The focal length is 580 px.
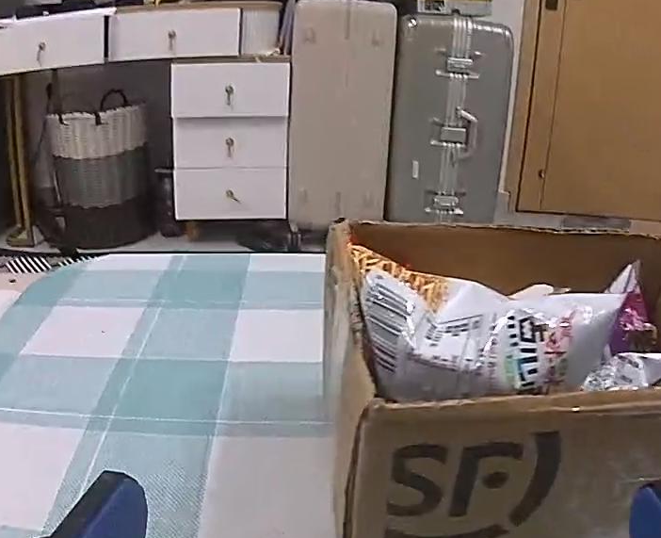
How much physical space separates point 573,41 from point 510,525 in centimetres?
286.6

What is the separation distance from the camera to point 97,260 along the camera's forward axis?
2.144ft

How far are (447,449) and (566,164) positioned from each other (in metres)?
2.880

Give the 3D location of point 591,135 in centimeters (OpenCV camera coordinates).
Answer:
(132.5, -71.2, 272.2)

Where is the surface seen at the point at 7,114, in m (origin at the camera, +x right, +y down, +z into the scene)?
(-1.399, -0.680, 2.163)

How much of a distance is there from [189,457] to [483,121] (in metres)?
1.903

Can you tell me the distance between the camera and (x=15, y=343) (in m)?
0.472

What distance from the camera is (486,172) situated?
208.4 centimetres

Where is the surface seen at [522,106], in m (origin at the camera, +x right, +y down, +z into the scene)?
(0.914, -0.803, 2.646)

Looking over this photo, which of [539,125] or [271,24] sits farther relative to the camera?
[539,125]

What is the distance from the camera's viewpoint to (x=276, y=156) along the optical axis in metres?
2.076

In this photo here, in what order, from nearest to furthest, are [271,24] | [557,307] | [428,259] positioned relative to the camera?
[557,307], [428,259], [271,24]

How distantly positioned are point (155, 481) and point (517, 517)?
22.0 centimetres

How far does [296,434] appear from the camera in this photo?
14.72 inches

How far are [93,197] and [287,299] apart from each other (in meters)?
1.777

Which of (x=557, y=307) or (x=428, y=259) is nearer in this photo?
(x=557, y=307)

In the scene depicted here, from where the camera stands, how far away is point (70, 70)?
2138 mm

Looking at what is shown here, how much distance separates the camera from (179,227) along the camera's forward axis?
225.2cm

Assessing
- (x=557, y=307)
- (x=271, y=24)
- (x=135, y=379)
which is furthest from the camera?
(x=271, y=24)

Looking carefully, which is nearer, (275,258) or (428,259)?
(428,259)

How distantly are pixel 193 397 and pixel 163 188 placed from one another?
1974 mm

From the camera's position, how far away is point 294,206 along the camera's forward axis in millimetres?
2123

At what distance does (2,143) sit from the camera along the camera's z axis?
2.178 metres
